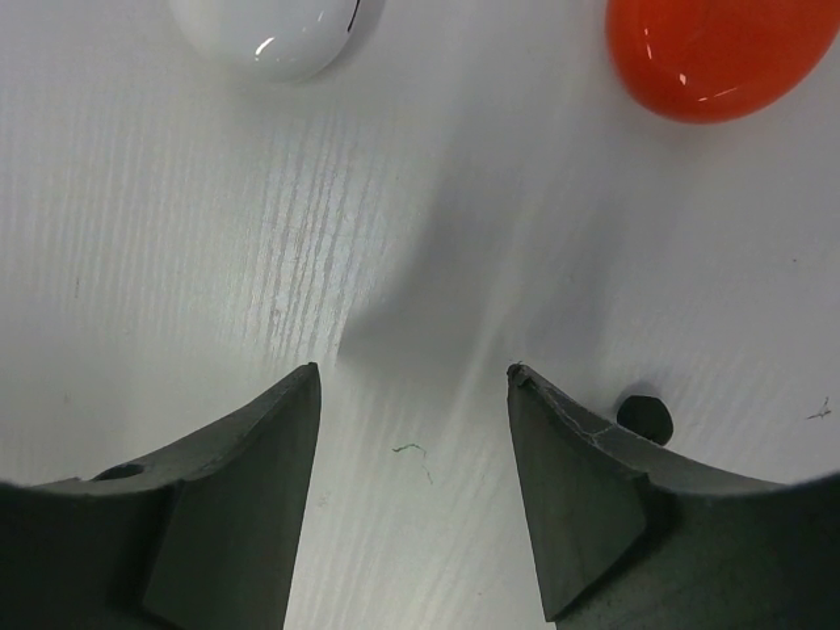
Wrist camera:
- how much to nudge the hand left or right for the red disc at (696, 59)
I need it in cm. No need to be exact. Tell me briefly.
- Should be 6 centimetres to the right.
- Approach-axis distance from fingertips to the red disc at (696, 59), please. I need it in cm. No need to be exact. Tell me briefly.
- Roughly 3 centimetres ahead of the tips.
